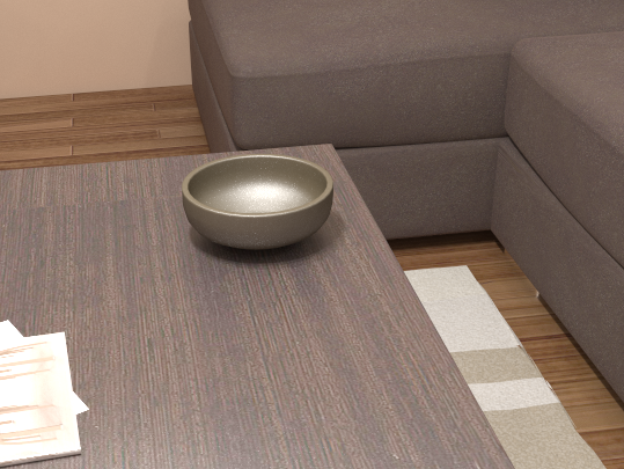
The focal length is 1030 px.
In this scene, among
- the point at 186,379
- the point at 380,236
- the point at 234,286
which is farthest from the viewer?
the point at 380,236

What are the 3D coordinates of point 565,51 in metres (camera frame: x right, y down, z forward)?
(0.55, -0.40, 2.32)

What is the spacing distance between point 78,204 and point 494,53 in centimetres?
120

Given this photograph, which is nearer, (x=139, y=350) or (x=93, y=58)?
(x=139, y=350)

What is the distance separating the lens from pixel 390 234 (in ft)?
8.57

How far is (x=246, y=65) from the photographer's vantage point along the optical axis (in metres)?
2.36

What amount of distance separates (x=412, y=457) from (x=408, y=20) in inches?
64.0

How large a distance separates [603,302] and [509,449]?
1.15 ft

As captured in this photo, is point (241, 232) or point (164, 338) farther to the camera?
point (241, 232)

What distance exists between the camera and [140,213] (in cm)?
159

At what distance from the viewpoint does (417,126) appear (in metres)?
2.48

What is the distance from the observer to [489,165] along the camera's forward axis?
8.46 ft

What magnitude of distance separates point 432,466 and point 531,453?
0.95 meters

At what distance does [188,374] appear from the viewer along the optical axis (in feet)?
3.93

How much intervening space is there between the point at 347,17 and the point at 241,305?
1.35 meters

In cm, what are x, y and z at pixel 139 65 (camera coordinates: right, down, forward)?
(-63, -62, 379)

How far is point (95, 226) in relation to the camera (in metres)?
1.55

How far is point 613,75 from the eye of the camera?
7.04 ft

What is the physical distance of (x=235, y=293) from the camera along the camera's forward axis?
1.37 metres

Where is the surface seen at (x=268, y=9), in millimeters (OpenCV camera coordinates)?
(-112, -562, 2627)

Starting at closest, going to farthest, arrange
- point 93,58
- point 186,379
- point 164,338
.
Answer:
1. point 186,379
2. point 164,338
3. point 93,58

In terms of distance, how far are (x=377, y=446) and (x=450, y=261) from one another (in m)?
1.58

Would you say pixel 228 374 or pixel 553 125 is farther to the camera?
pixel 553 125
